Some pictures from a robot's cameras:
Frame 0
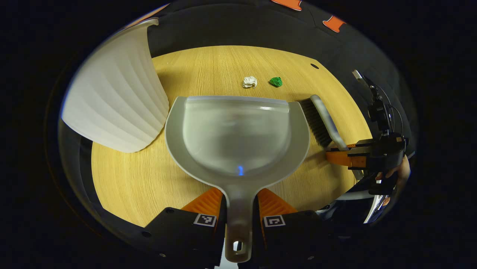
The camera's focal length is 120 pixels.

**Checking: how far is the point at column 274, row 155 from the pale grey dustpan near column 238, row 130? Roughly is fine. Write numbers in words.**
sixty-seven millimetres

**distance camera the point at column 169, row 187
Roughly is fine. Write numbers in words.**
one hundred sixty-six millimetres

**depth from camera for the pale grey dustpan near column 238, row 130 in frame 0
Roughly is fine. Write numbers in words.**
one hundred seventy-eight millimetres

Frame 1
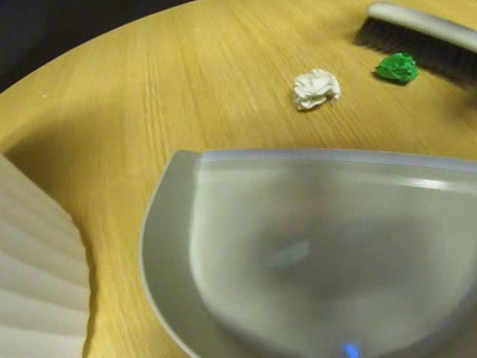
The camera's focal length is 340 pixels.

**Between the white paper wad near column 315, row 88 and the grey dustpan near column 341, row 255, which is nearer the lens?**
the grey dustpan

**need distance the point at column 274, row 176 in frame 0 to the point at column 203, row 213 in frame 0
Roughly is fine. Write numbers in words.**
ninety-four millimetres

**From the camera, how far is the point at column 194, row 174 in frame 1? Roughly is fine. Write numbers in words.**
one hundred ninety-six millimetres

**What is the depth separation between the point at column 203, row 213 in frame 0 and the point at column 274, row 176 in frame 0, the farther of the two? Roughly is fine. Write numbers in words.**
fifty-six millimetres

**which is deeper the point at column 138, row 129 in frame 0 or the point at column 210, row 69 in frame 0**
the point at column 210, row 69 in frame 0

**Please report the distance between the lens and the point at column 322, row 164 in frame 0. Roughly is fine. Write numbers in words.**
two hundred eleven millimetres

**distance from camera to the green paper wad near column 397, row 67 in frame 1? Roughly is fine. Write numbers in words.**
two hundred forty-five millimetres

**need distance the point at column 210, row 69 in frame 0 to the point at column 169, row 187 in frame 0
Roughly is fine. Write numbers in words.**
three hundred forty-eight millimetres

